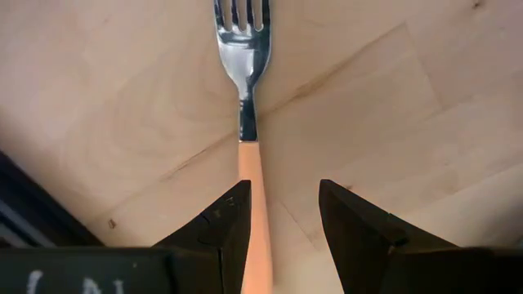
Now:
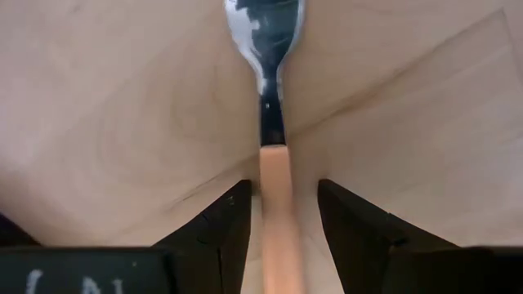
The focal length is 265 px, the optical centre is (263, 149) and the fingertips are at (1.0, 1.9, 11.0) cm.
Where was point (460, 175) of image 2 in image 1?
[392, 147]
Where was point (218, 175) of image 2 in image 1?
[207, 148]
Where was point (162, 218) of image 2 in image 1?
[161, 186]
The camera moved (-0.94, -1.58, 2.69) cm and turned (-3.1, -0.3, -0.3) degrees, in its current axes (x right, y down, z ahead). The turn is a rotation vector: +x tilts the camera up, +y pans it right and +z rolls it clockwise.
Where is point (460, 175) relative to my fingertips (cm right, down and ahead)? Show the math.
Same point in image 1: (392, 147)
Lens distortion: small
Corrected for the turn = (392, 147) rotated by (3.1, 0.3, 0.3) degrees = (394, 133)
Parallax in x = 394 - 460 = -66 px
Pixels from centre = 394 - 263 = 131 px
Depth = (focal length * move right - pixels from centre * move ahead) / parallax = (265 * (-0.94) - 131 * 2.69) / (-66) = (-249.1 - 352.39) / (-66) = -601.49 / (-66) = 9.1 cm
Right of the camera = (x - centre x) * depth / focal length = (460 - 263) * 9.1 / 265 = 6.8 cm
Down from the camera = (y - centre y) * depth / focal length = (175 - 149) * 9.1 / 265 = 0.9 cm
From the fingertips = (right, down, depth) - fingertips = (6.8, 0.9, 9.1) - (1.0, 1.9, 11.0) = (5.8, -1.0, -1.9) cm
Between the fingers? no
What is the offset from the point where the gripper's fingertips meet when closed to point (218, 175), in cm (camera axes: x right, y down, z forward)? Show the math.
Same point in image 1: (207, 148)
Lens distortion: small
Corrected for the turn = (207, 148) rotated by (3.1, 0.3, 0.3) degrees = (208, 133)
Parallax in y = 133 - 175 = -42 px
Pixels from centre = 133 - 149 = -16 px
Depth = (focal length * move down - pixels from centre * move ahead) / parallax = (265 * (-1.58) - (-16) * 2.69) / (-42) = (-418.7 - (-43.04)) / (-42) = -375.66 / (-42) = 8.9 cm
Right of the camera = (x - centre x) * depth / focal length = (218 - 263) * 8.9 / 265 = -1.5 cm
Down from the camera = (y - centre y) * depth / focal length = (175 - 149) * 8.9 / 265 = 0.9 cm
From the fingertips = (right, down, depth) - fingertips = (-1.5, 0.9, 8.9) - (1.0, 1.9, 11.0) = (-2.5, -1.0, -2.1) cm
Between the fingers? maybe
